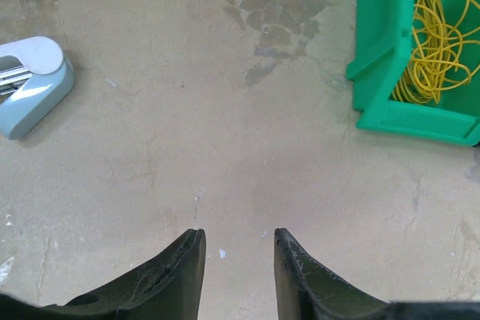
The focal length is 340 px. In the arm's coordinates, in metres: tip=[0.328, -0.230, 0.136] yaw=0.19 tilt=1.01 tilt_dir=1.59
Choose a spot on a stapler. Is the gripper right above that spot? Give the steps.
Stapler: pixel (20, 70)
Spot straight below the gripper: (206, 234)
Offset right in the image ≈ -0.129 m
Offset up in the image ≈ 0.107 m
Image right, in the arm's axes = (cos(yaw), sin(yaw)) = (cos(0.19), sin(0.19)) = (0.982, 0.189)
Image up, in the arm's axes = (-sin(yaw), cos(yaw)) = (-0.189, 0.982)
Move = offset right · image right + offset up · image up = -0.129 · (0.982, 0.189) + 0.107 · (-0.189, 0.982) = (-0.147, 0.081) m
Target = tip + move = (0.328, -0.230) + (-0.147, 0.081) = (0.181, -0.149) m
Length of the move = √((-0.147)² + 0.081²) = 0.168 m
Lined up (within 0.02 m)? 0.168 ≥ 0.02, so no
